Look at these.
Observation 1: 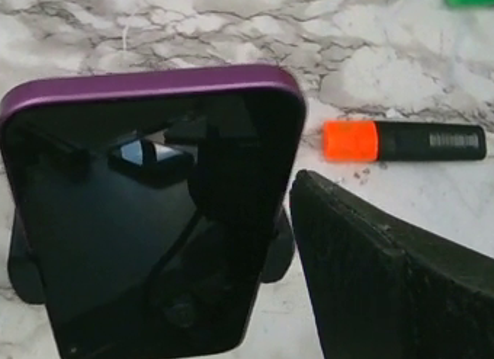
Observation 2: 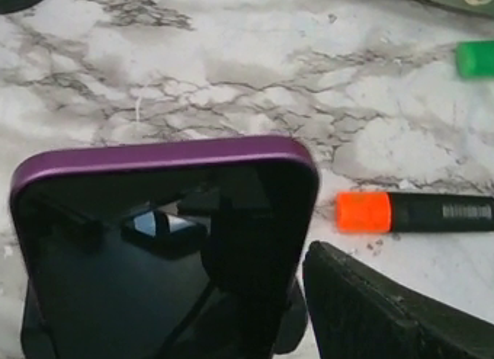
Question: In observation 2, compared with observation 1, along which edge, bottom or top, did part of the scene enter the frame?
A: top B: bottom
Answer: A

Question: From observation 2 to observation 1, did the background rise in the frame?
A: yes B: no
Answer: A

